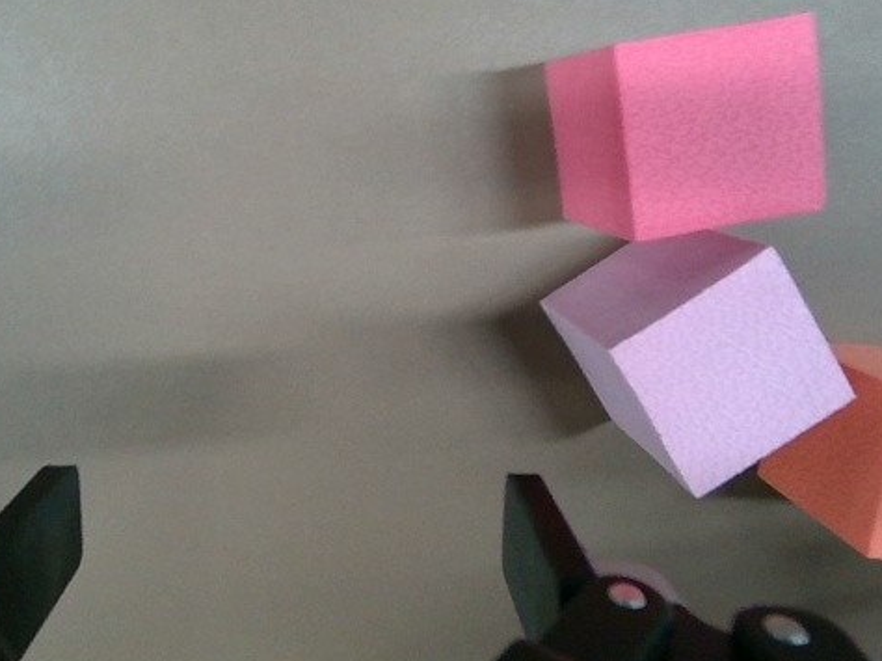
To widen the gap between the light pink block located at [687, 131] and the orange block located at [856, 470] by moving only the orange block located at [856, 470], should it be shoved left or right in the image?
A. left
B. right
B
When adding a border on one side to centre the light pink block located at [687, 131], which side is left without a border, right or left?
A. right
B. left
B
